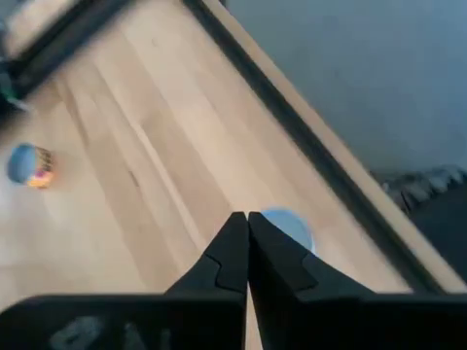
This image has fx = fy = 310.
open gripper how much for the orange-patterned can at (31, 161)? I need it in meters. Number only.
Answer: 0.072
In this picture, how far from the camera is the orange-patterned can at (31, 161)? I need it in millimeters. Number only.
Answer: 451
